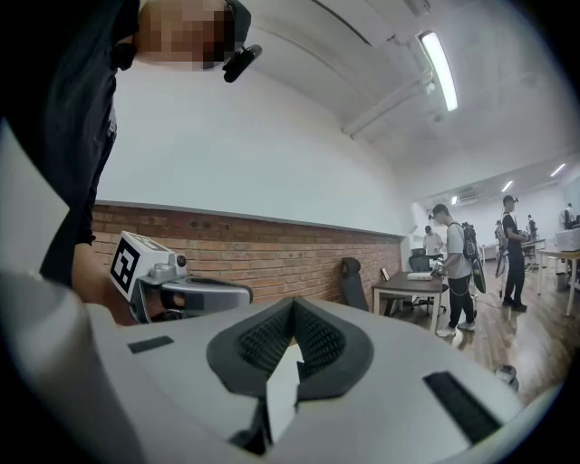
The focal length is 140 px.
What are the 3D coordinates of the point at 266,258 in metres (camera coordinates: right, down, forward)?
(-0.170, 0.190, 0.882)

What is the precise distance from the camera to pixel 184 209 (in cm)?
57.6

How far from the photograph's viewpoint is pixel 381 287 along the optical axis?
141.6cm

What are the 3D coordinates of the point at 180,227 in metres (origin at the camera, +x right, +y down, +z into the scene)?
(-0.613, -0.010, 0.629)

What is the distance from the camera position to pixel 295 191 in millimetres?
931

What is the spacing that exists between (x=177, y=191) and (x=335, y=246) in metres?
1.25

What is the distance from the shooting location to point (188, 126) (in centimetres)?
58.2

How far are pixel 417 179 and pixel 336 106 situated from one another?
213.1 cm

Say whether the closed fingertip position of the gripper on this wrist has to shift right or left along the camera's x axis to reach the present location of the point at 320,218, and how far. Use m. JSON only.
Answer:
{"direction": "right", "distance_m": 0.215}

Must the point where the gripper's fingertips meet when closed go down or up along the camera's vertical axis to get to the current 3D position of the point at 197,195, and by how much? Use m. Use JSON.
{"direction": "up", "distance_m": 0.226}

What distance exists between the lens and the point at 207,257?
687 mm

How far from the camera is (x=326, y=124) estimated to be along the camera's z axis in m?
1.36

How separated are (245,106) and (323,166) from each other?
0.82m

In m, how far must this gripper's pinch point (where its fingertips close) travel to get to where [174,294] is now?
0.14

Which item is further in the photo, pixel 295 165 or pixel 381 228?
pixel 381 228

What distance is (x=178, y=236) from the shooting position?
616 millimetres

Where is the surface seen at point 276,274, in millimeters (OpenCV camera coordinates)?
(-108, 301, 900)

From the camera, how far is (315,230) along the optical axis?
45.22 inches

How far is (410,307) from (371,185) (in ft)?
7.89

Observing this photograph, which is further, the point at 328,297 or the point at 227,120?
the point at 328,297

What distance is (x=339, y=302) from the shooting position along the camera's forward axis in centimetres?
117.1

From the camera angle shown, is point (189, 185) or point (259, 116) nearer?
point (189, 185)

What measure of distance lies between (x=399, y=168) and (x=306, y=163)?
2711 mm

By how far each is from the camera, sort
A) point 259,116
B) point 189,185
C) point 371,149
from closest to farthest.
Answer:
point 189,185 < point 259,116 < point 371,149

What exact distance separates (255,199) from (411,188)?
3078mm

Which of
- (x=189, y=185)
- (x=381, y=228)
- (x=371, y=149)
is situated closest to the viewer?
(x=189, y=185)

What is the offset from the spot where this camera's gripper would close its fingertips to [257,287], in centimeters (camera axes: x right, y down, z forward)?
(-21.4, 31.4, 71.0)
